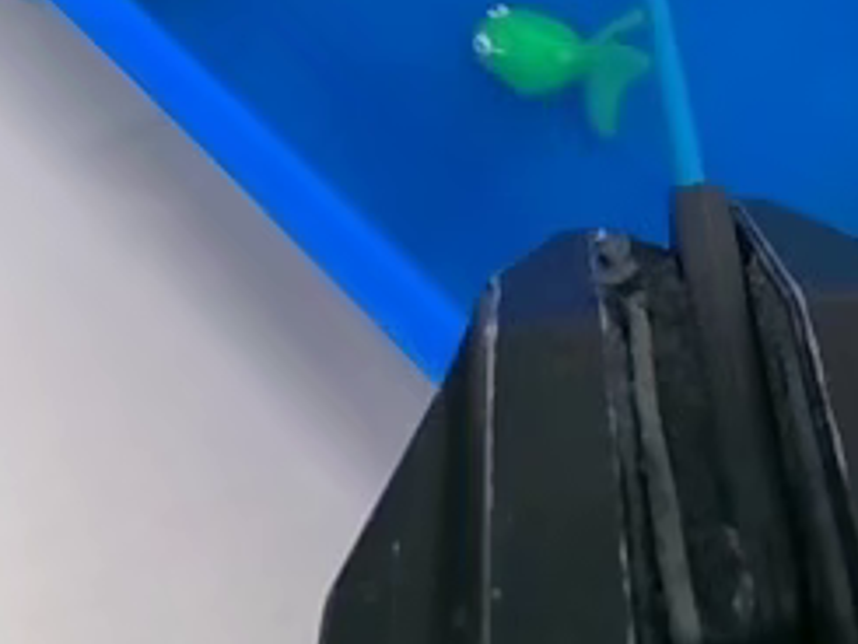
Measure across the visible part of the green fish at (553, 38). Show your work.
Physical span ≈ 3.4 cm
Opposite edges: (492, 8), (636, 80)
Apparent span = sqrt((636 - 492)^2 + (80 - 8)^2) = 161 px
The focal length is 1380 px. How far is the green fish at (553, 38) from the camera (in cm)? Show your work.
Depth = focal length * physical span / apparent span = 1380 * 3.4 / 161 = 29.1 cm
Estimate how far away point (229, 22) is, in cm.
31.2
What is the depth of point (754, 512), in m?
0.065
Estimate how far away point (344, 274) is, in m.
0.217
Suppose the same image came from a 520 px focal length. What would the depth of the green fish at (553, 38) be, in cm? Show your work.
Depth = focal length * physical span / apparent span = 520 * 3.4 / 161 = 11.0 cm
